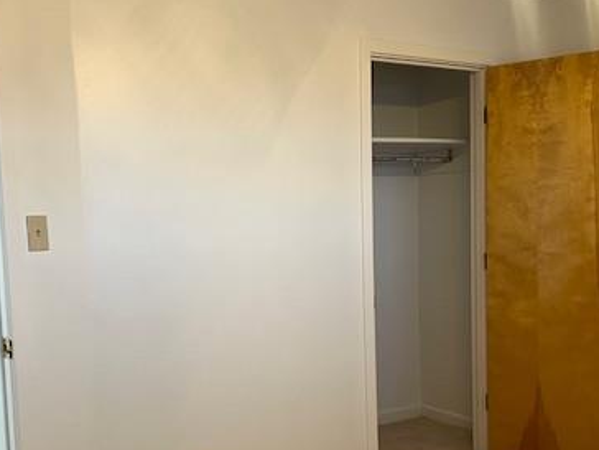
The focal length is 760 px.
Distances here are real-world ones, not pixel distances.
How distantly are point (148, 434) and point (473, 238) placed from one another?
1971 mm

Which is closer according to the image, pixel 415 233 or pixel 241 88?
pixel 241 88

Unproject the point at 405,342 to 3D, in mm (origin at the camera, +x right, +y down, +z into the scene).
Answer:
(650, 719, 4642)

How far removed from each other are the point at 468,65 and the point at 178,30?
1519 mm

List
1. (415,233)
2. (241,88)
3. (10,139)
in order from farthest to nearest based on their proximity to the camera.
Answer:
(415,233), (241,88), (10,139)

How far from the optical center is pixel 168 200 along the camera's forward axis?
2.78 meters

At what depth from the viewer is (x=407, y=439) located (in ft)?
13.7

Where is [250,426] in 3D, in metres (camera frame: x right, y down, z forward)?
(-0.20, 0.81, 3.01)

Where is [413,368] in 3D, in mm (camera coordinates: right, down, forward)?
(707, 889, 4675)

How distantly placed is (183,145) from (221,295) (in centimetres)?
59

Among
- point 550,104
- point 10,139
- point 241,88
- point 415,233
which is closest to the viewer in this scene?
point 10,139

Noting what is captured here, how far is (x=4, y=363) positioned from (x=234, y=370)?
91 cm

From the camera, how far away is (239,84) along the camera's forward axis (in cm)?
295

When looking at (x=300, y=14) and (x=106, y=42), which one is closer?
(x=106, y=42)

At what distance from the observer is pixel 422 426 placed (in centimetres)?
445

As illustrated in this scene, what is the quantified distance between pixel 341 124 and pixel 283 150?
32cm

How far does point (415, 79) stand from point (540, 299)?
5.32ft

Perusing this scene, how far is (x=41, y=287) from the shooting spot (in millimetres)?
2453

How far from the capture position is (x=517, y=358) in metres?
3.67

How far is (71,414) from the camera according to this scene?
8.30 feet

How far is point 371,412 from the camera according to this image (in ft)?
11.1

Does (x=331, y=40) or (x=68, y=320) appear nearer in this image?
(x=68, y=320)

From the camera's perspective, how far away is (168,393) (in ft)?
9.15
